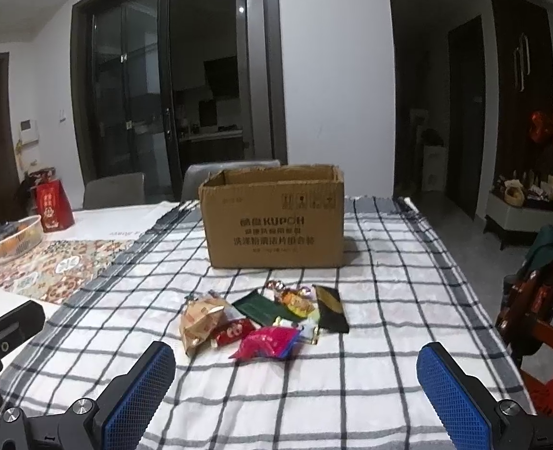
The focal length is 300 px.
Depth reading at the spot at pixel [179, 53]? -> 11.2 feet
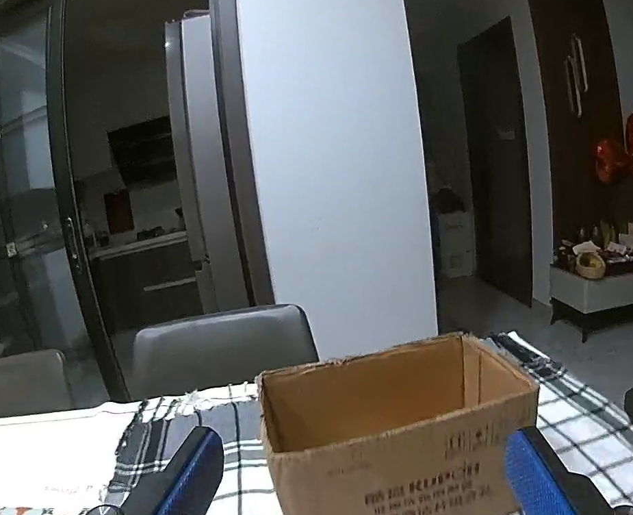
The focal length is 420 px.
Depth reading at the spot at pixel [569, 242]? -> 7.4 feet
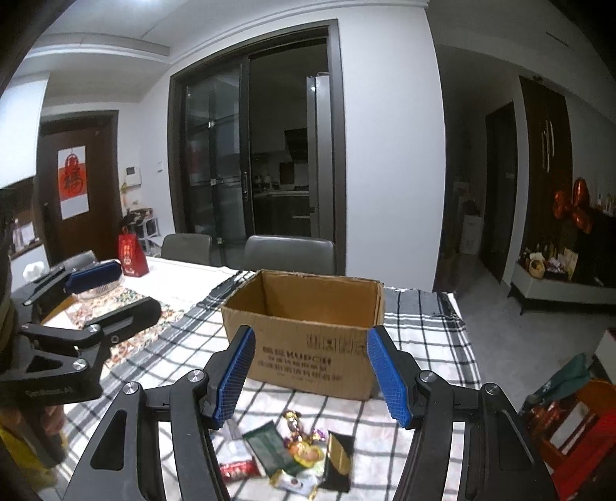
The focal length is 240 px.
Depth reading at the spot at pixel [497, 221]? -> 7.3 feet
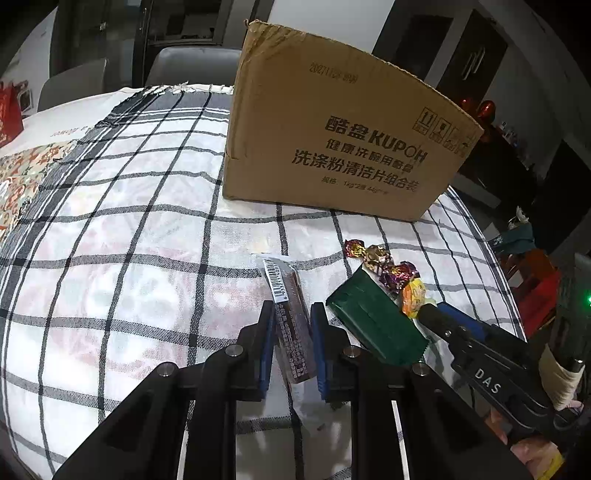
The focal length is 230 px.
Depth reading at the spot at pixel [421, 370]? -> 0.2 feet
